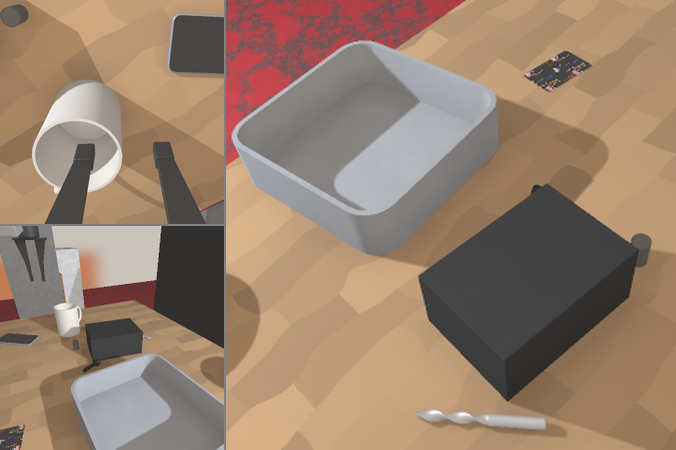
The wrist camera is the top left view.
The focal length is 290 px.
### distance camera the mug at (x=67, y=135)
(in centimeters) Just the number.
40.2

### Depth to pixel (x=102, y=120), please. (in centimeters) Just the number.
28.9

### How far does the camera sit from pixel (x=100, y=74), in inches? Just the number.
14.8

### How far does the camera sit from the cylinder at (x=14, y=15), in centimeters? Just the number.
31.5

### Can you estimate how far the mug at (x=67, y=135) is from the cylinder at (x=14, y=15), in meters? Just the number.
0.166

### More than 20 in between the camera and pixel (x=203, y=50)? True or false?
false

